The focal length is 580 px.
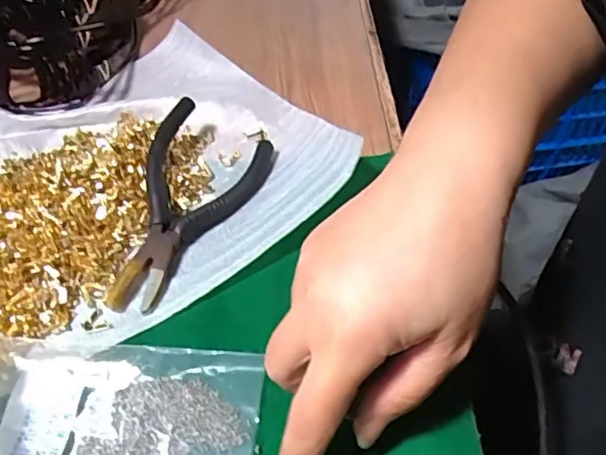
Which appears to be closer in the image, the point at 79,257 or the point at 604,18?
the point at 604,18

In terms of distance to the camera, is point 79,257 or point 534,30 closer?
point 534,30

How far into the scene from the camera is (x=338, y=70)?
0.468 m

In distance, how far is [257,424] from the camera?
266 millimetres

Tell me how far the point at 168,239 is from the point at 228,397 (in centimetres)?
10.2

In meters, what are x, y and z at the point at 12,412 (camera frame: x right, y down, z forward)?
(-0.130, 0.082, 0.260)

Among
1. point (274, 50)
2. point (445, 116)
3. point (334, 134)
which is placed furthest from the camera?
point (274, 50)

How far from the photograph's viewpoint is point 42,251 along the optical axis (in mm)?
325

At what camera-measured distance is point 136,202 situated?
35.4 centimetres

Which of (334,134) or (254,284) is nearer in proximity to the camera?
(254,284)

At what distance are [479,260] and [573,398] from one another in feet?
0.462

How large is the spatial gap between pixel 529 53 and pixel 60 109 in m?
0.325

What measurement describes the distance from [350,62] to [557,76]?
22.5 centimetres

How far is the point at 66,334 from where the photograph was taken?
306mm

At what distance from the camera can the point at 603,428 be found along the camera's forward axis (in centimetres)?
29.5

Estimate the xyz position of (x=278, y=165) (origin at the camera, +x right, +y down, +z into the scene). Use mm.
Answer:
(-16, -41, 382)

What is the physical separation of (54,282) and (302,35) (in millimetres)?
309

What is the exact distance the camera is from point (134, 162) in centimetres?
37.4

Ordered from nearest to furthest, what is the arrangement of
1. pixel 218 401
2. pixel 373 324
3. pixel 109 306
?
pixel 373 324
pixel 218 401
pixel 109 306

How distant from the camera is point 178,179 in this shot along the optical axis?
0.367 meters

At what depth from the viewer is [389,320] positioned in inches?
8.36

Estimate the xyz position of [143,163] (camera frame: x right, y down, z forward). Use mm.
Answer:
(-104, -42, 376)

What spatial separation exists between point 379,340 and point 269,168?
19.1 centimetres
